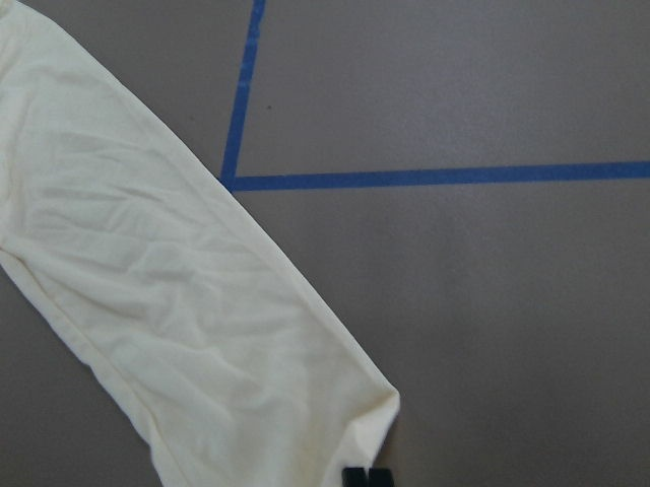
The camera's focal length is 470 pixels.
What's the range from the camera to the surface at (343, 470)? Round it. 8 inches or so.
In three-dimensional space, how far apart are the surface at (222, 342) and the surface at (496, 461)? Round it. My estimate is 6 inches.
Please compare the surface at (222, 342) and the surface at (496, 461) and say which is nearer to the camera. The surface at (496, 461) is in front.
What is the distance between the camera and the surface at (591, 462)? Round it. 8 inches or so.
